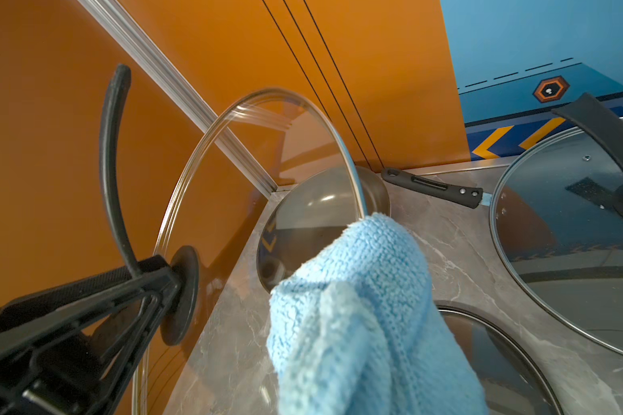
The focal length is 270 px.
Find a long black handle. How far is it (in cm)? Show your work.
Position in the image: (467, 195)
Opposite edges: (381, 176), (481, 199)
Size in the image = √((481 - 381)² + (199 - 176)²) = 103 px
Physical size ≈ 16.5 cm
Distance = focal length · physical size / size in the image = 270 · 16.5 / 103 = 43.3 cm
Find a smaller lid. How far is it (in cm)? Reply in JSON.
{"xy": [525, 411], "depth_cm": 31.7}
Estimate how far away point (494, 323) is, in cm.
38.6
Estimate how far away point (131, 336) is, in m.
0.152
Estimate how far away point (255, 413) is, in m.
0.475
